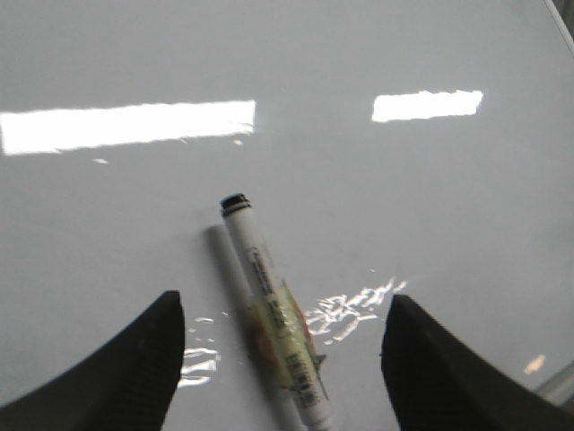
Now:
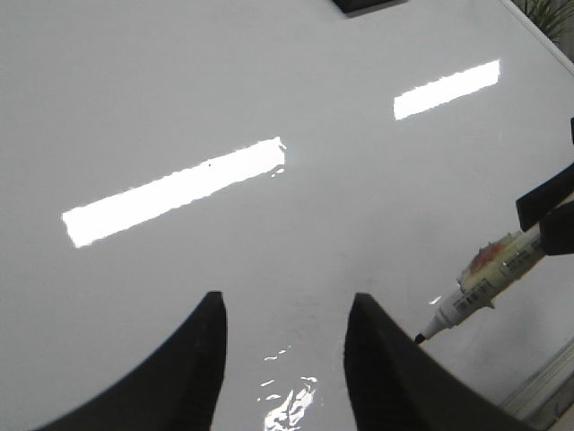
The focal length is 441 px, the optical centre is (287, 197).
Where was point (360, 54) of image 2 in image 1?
out of view
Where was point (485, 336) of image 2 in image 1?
hidden
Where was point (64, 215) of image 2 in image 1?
out of view
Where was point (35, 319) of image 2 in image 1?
out of view
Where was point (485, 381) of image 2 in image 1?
hidden
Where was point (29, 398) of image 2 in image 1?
out of view
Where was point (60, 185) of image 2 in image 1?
out of view
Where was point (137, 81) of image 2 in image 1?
out of view
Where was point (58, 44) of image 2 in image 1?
out of view
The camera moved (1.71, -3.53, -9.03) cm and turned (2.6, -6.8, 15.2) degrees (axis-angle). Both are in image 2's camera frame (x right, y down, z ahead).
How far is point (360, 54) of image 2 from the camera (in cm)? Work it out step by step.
In image 1: out of view, so can't triangulate
Depth ≈ 50.1 cm
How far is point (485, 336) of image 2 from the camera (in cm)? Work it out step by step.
In image 1: hidden, so can't triangulate
Depth ≈ 36.6 cm
